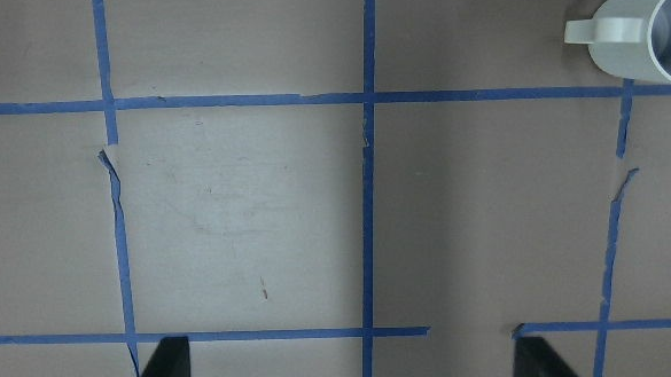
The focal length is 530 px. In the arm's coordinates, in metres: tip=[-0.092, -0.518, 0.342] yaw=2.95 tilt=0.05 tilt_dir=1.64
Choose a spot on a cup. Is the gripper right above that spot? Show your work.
Cup: pixel (626, 36)
Where the gripper would land: (318, 161)
Gap right in the picture ~ 0.232 m
Gap up in the picture ~ 0.106 m
Picture right, in the arm's axes = (cos(yaw), sin(yaw)) = (cos(2.95), sin(2.95)) = (-0.982, 0.190)
Picture up, in the arm's axes = (-sin(yaw), cos(yaw)) = (-0.190, -0.982)
Move = gap right * picture right + gap up * picture up = 0.232 * (-0.982, 0.190) + 0.106 * (-0.190, -0.982) = (-0.248, -0.060) m
Goal = tip + move = (-0.092, -0.518) + (-0.248, -0.060) = (-0.340, -0.578) m
Distance to move = sqrt((-0.248)**2 + (-0.060)**2) = 0.255 m
Lined up (within 0.02 m)? 0.255 >= 0.02, so no
